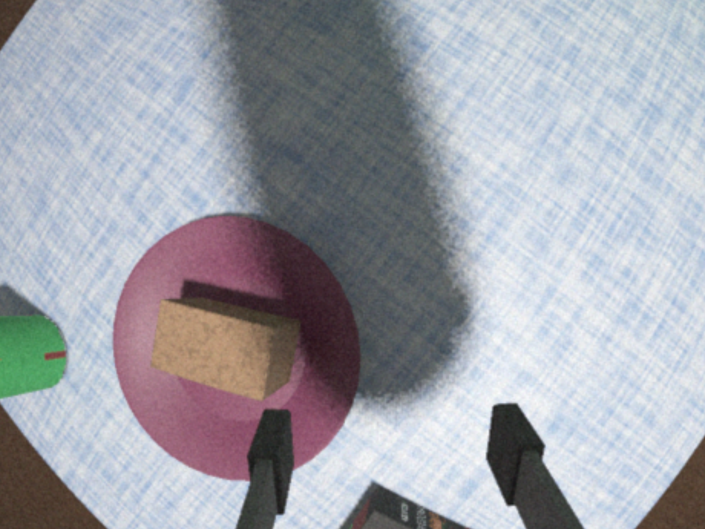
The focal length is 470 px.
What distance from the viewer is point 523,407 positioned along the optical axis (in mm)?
299

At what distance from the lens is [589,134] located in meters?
0.301

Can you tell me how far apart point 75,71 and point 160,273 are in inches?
9.00

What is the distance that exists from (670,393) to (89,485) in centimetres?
48.0

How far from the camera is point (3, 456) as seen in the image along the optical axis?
140.8cm

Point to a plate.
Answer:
[250, 282]

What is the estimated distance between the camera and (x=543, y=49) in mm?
308

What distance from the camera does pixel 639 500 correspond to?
0.923ft

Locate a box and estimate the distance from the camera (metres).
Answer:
(226, 345), 0.258 metres

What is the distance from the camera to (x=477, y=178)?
0.311 metres

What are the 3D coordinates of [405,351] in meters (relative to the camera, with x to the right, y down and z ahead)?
(0.036, 0.059, 0.312)

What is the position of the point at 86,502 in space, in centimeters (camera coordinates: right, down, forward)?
(-23.8, 22.1, 34.0)

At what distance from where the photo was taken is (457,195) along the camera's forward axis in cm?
31.2

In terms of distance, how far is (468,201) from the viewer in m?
0.311
